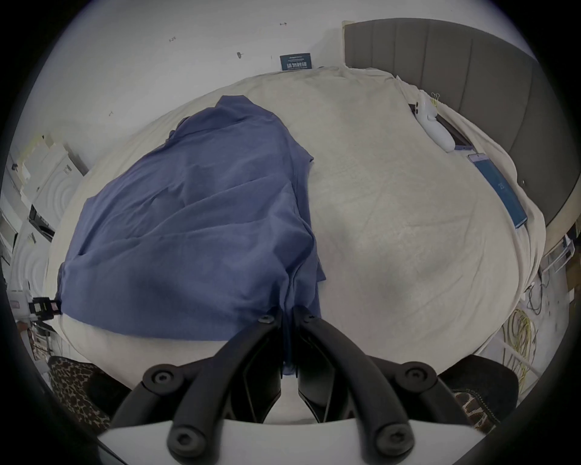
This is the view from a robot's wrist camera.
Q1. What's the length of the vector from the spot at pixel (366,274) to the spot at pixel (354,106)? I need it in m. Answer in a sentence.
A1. The distance from the spot at pixel (366,274) to the spot at pixel (354,106) is 0.307 m.

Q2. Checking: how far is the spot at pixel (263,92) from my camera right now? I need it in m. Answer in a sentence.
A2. The distance from the camera to the spot at pixel (263,92) is 0.383 m.

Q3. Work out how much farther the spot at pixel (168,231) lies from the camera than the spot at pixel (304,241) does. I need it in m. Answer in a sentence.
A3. The difference in camera distance, the spot at pixel (168,231) minus the spot at pixel (304,241), is 0.031 m.

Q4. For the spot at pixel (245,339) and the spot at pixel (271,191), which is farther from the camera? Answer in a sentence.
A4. Of the two, the spot at pixel (245,339) and the spot at pixel (271,191), the farther is the spot at pixel (271,191).

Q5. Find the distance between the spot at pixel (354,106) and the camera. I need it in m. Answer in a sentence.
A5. Seen from the camera, the spot at pixel (354,106) lies at a depth of 0.253 m.

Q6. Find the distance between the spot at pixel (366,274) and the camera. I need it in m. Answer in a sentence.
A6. In this image, the depth of the spot at pixel (366,274) is roughly 0.122 m.

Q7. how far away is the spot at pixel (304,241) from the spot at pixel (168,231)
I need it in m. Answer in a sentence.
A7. A string stretched from the spot at pixel (168,231) to the spot at pixel (304,241) would measure 0.155 m.

